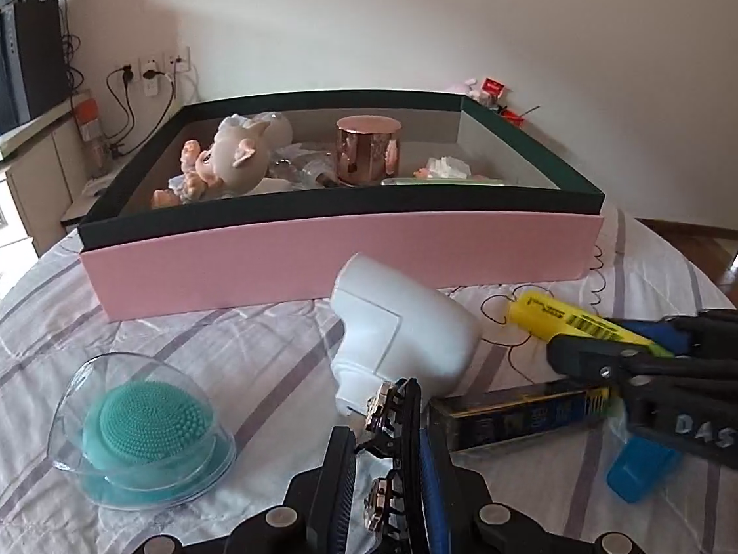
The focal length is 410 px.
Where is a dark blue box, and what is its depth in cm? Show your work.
Position in the image: (521, 417)
Edges: (516, 387), (525, 437)
Span in pixels = sqrt((525 - 516)**2 + (437 - 387)**2) = 51 px
Real span ~ 1.9 cm
Distance = focal length * real span / span in pixels = 410 * 1.9 / 51 = 15.3 cm
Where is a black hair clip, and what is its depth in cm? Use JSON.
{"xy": [401, 526], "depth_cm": 10.3}
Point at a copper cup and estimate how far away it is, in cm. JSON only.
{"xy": [369, 148], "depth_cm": 24.9}
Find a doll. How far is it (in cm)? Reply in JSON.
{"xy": [223, 163], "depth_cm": 18.8}
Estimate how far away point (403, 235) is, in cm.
18.6
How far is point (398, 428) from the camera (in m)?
0.118
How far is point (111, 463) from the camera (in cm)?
10.7
